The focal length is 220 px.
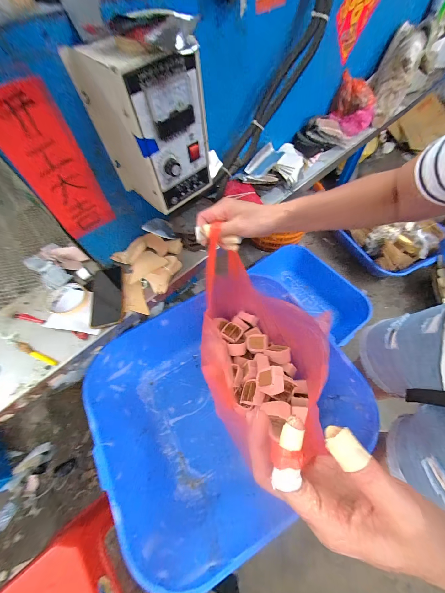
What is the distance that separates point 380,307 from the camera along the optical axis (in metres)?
1.320

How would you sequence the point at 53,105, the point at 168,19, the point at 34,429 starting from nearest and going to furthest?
the point at 168,19 → the point at 53,105 → the point at 34,429

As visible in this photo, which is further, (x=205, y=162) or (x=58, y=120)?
(x=205, y=162)

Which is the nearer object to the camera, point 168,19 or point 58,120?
point 168,19

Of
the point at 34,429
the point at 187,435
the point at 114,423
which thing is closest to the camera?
the point at 114,423

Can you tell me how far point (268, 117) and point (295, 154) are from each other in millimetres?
217

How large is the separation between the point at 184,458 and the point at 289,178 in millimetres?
870

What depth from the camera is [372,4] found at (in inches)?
24.65

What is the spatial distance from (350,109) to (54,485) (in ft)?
6.106

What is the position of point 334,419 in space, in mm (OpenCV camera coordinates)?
(291, 320, 574)

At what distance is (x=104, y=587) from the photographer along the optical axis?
1.636ft

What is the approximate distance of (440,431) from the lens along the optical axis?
1.254ft

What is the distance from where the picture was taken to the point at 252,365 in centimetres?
56.4

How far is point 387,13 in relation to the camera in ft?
2.269

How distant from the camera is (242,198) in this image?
654mm

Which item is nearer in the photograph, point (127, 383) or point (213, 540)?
point (213, 540)

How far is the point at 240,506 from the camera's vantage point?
50.5 cm

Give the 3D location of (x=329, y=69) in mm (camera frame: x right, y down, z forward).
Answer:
(351, -745, 725)

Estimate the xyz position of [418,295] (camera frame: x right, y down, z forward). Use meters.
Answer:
(1.128, -0.006, 1.270)

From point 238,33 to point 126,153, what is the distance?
0.348m

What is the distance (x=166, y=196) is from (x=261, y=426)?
16.25 inches

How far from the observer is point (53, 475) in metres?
0.950

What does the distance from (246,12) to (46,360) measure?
78.9 cm
